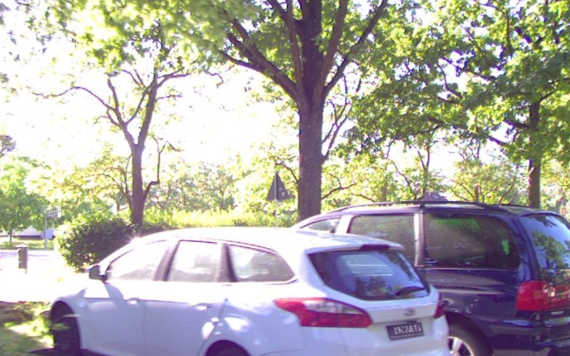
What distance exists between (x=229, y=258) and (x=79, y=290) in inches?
85.5

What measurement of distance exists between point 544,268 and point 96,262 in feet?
13.2

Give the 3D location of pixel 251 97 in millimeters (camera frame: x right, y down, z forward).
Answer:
(-1315, -2948, 25132)

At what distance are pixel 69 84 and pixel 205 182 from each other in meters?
50.6

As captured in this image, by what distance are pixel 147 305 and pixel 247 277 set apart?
3.72 ft

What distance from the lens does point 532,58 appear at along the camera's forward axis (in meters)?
15.2

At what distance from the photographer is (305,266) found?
15.2 feet

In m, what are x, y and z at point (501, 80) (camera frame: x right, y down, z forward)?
(5.01, -2.18, 16.50)

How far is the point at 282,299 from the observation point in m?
4.55

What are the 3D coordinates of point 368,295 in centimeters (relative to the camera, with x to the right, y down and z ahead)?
(56, 77, 455)

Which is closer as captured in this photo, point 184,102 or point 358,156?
point 184,102

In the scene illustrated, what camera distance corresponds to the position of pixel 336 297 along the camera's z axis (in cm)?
440

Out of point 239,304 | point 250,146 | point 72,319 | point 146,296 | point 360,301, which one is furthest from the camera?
point 250,146

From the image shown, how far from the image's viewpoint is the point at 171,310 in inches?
208

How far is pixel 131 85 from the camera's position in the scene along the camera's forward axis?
1977 cm

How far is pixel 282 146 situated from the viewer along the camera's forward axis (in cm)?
2499

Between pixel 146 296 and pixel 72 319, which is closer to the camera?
pixel 146 296

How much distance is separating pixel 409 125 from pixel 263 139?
506cm

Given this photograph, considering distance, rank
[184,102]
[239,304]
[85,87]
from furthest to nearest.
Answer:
[184,102] → [85,87] → [239,304]

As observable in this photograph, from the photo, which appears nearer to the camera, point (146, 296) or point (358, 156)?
point (146, 296)

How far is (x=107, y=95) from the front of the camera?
66.1ft

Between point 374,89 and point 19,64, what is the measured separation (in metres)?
16.5

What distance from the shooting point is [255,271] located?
4878mm
